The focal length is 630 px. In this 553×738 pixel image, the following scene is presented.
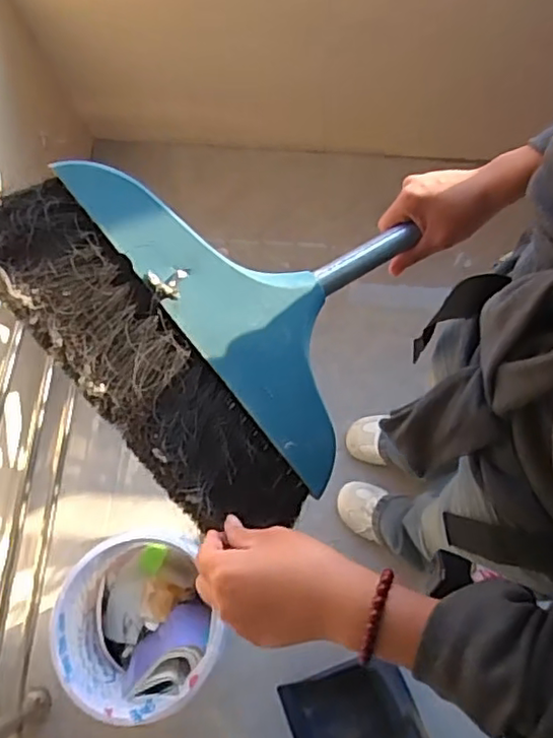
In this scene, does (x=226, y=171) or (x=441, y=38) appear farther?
(x=226, y=171)

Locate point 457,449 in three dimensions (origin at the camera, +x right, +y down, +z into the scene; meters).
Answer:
(0.137, 0.054, 0.467)

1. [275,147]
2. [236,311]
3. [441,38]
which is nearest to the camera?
[236,311]

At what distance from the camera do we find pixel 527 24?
105.4cm

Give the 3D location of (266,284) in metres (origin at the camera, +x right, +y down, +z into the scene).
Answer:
(-0.006, -0.074, 0.507)

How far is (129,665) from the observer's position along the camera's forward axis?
1.163 metres

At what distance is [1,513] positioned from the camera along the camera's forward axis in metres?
1.272

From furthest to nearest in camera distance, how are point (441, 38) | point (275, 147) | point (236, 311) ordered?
point (275, 147)
point (441, 38)
point (236, 311)

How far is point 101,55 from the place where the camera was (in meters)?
1.257

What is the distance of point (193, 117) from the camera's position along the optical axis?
141.3 cm

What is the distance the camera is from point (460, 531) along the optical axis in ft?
1.981

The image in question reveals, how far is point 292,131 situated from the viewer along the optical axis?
4.689ft

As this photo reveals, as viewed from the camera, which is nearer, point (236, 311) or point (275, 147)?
point (236, 311)

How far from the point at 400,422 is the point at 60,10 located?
3.534ft

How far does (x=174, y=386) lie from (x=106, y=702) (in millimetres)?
783

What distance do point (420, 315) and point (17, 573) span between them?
38.65 inches

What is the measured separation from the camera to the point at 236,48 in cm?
119.6

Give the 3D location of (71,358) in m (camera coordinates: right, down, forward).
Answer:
(-0.146, -0.013, 0.472)

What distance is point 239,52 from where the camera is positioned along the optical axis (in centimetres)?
120.9

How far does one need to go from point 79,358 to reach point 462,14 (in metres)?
0.956

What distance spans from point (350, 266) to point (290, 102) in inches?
37.61

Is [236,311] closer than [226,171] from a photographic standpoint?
Yes

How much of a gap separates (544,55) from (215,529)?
44.58 inches
